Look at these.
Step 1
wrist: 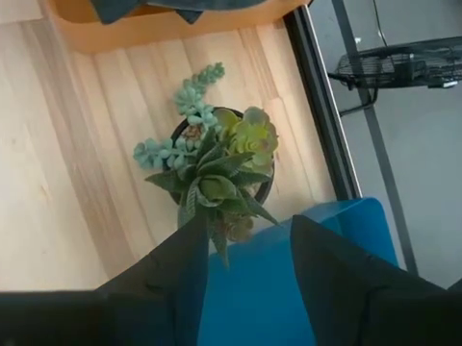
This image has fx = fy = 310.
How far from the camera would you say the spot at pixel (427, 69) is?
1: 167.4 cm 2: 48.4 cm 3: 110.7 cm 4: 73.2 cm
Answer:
3: 110.7 cm
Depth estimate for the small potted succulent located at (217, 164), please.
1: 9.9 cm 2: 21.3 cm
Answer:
2: 21.3 cm
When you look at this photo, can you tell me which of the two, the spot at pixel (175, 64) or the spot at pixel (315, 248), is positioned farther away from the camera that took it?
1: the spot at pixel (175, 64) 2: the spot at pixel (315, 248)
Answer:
1: the spot at pixel (175, 64)
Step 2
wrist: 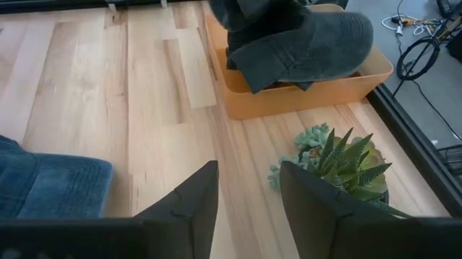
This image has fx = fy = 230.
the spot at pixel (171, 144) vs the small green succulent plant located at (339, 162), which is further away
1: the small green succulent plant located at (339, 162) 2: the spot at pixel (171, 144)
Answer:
2: the spot at pixel (171, 144)
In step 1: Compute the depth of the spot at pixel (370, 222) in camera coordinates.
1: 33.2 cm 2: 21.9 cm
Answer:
1: 33.2 cm
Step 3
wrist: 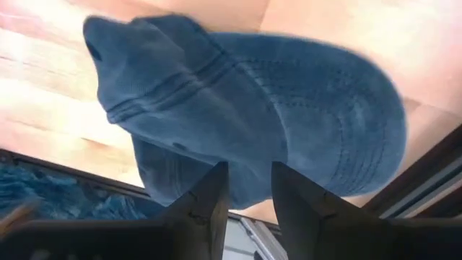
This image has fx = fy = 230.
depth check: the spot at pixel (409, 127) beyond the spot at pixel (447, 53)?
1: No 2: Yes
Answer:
2: Yes
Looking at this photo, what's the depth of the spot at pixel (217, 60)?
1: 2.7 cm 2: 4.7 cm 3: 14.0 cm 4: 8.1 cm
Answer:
3: 14.0 cm
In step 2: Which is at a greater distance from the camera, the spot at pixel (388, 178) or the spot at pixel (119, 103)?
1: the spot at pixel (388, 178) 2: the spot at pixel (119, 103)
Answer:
2: the spot at pixel (119, 103)
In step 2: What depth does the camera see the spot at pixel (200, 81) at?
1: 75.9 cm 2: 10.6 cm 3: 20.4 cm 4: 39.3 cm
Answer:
4: 39.3 cm
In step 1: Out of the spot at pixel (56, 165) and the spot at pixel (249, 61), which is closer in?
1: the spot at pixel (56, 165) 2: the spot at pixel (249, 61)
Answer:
1: the spot at pixel (56, 165)
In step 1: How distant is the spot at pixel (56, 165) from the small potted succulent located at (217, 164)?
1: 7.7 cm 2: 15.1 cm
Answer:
2: 15.1 cm
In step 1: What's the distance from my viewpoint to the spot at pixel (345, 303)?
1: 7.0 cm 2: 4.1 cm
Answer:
1: 7.0 cm
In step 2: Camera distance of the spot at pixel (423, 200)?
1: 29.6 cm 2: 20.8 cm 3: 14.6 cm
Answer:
1: 29.6 cm
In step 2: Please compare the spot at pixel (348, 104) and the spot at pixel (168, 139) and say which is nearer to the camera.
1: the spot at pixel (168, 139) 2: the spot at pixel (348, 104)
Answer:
1: the spot at pixel (168, 139)
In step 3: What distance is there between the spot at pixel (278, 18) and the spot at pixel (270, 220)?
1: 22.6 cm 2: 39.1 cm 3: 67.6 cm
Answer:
1: 22.6 cm
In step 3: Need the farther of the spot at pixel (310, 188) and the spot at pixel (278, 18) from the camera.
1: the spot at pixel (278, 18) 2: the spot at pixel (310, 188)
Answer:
1: the spot at pixel (278, 18)
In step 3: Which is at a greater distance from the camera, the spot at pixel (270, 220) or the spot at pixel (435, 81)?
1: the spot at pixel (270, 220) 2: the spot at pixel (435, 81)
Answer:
1: the spot at pixel (270, 220)
